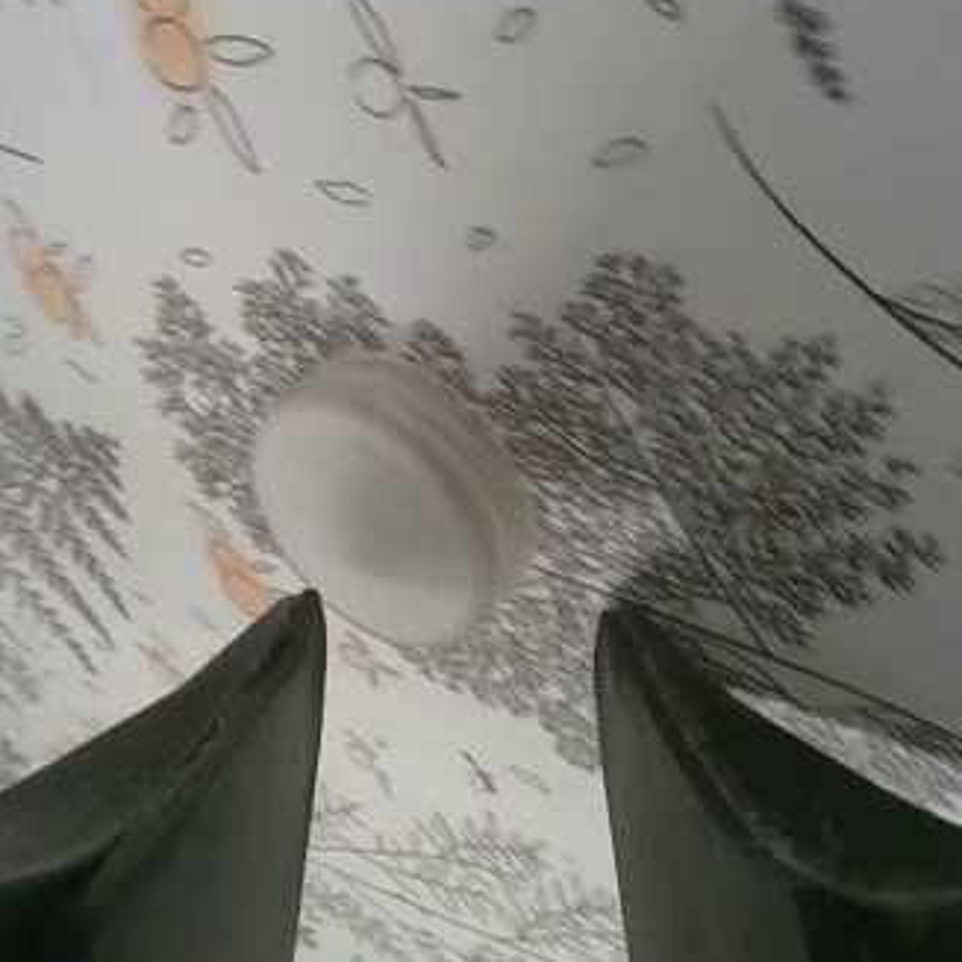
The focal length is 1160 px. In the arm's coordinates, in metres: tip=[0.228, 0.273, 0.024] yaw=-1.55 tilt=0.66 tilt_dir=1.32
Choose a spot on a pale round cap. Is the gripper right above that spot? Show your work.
Pale round cap: at (389, 492)
Where the gripper would land: (494, 593)
Gap right in the picture: about -0.015 m
Gap up in the picture: about 0.012 m
Picture right, in the arm's axes = (cos(yaw), sin(yaw)) = (cos(-1.55), sin(-1.55)) = (0.021, -1.000)
Picture up, in the arm's axes = (-sin(yaw), cos(yaw)) = (1.000, 0.021)
Move = gap right * picture right + gap up * picture up = -0.015 * (0.021, -1.000) + 0.012 * (1.000, 0.021) = (0.012, 0.015) m
Target = tip + move = (0.228, 0.273) + (0.012, 0.015) = (0.240, 0.288) m
Length of the move = sqrt(0.012^2 + 0.015^2) = 0.019 m
Lined up (within 0.02 m)? 0.019 < 0.02, so yes
